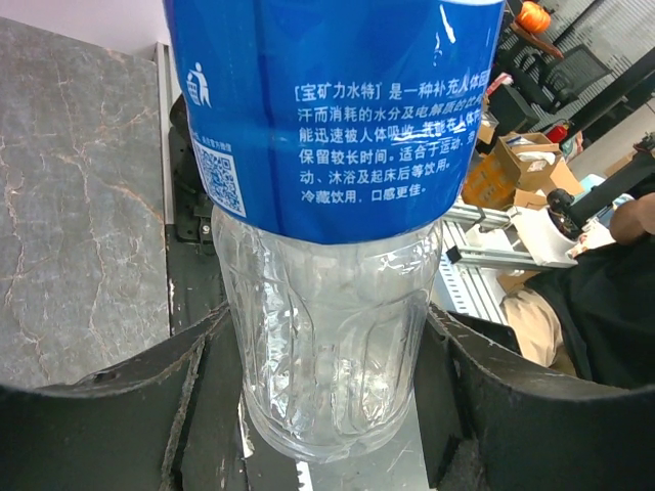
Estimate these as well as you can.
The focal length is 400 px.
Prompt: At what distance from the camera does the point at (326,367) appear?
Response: 0.110 meters

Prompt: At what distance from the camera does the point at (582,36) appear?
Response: 3.571 meters

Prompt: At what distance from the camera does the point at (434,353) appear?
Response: 0.101 meters

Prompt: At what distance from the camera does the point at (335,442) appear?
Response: 0.126 meters

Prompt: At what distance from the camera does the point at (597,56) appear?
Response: 3.521 meters

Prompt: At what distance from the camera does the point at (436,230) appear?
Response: 0.092 meters

